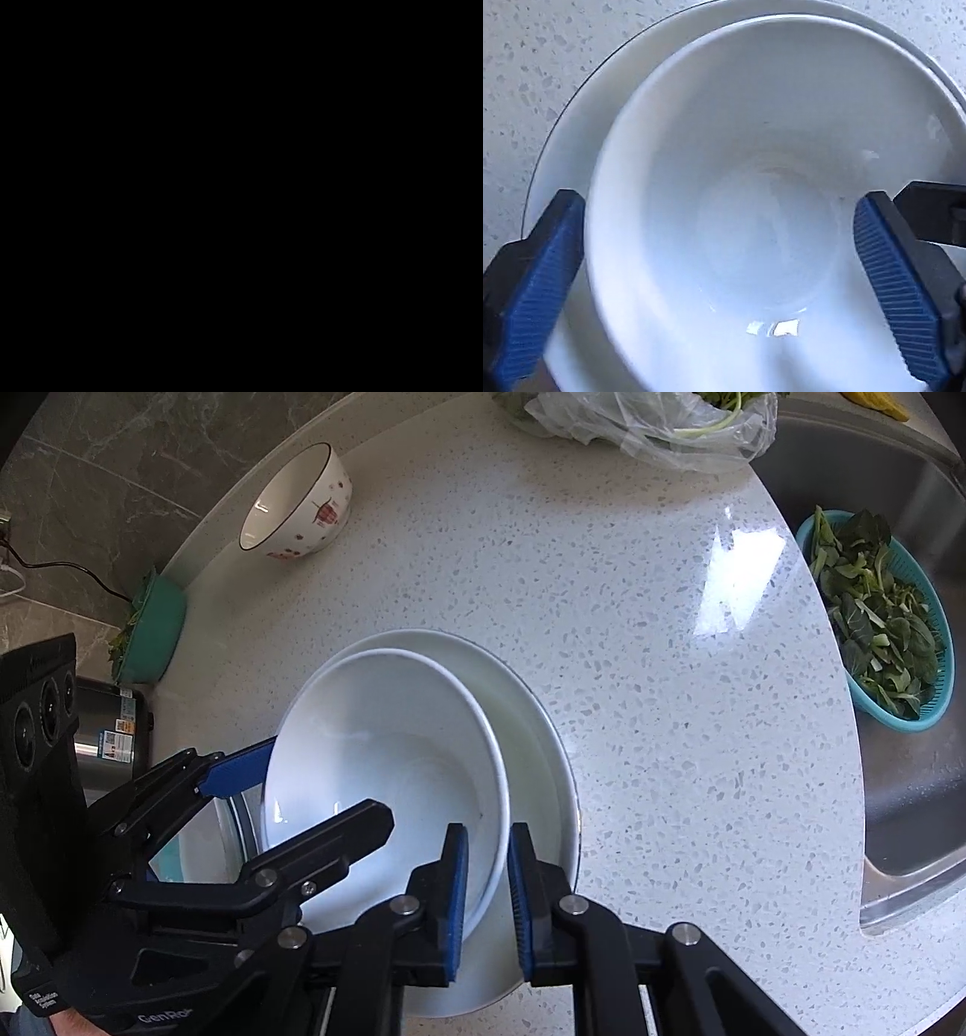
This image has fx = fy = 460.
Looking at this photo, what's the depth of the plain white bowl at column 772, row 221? 15.5 centimetres.
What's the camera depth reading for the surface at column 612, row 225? 11.1 centimetres.
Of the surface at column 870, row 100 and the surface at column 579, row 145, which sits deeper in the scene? The surface at column 870, row 100.
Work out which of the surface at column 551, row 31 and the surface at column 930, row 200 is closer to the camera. The surface at column 930, row 200.
